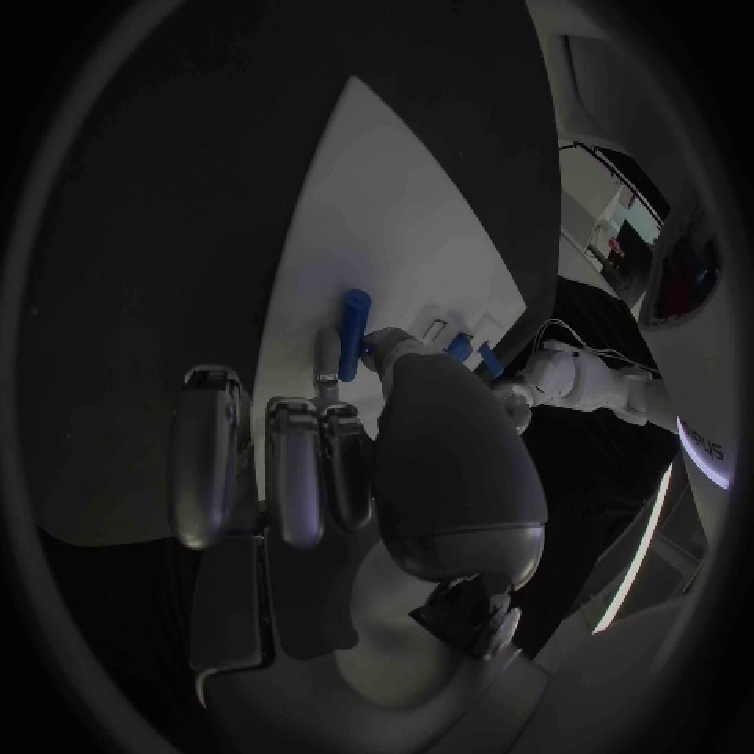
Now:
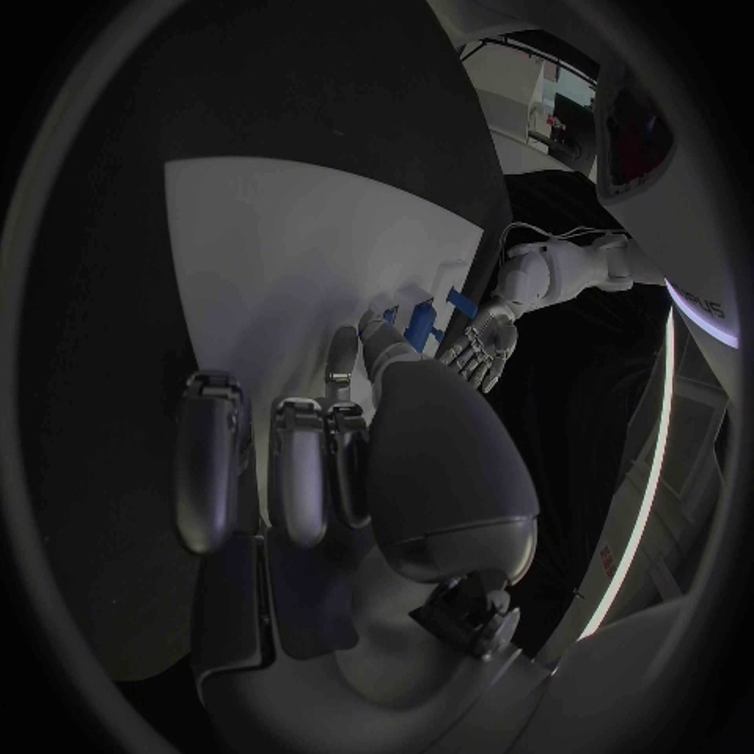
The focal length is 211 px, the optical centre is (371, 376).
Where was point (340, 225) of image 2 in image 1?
[431, 220]
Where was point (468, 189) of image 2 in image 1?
[529, 262]
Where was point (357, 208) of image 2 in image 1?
[448, 216]
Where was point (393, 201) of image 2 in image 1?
[474, 231]
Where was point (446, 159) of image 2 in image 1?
[522, 224]
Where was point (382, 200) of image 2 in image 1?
[467, 223]
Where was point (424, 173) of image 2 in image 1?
[503, 224]
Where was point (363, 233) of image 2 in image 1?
[444, 240]
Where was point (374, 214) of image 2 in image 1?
[457, 231]
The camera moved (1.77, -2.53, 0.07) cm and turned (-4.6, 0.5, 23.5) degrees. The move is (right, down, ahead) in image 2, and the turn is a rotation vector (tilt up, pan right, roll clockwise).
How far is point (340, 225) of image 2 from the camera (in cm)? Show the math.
Same point in image 1: (431, 220)
Lens distortion: too large to triangulate
Depth by eye ~ 10.4 cm
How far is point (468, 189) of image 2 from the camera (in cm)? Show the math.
Same point in image 1: (529, 262)
Lens distortion: too large to triangulate
Depth by eye ~ 20.5 cm
